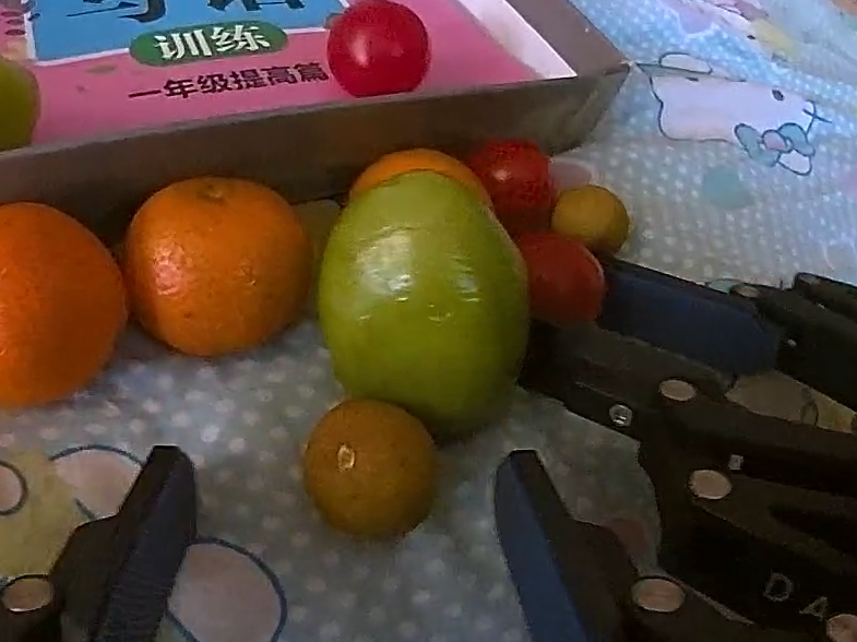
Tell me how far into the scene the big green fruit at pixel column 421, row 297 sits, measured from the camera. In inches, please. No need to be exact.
The depth is 5 inches.
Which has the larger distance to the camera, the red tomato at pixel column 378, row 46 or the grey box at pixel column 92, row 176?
Looks like the red tomato.
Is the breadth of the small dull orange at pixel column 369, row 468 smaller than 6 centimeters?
Yes.
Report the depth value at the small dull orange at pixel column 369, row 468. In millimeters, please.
Roughly 113 millimeters from the viewpoint.
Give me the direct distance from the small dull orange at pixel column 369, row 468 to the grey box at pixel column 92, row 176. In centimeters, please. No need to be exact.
Best guess: 8 centimeters.
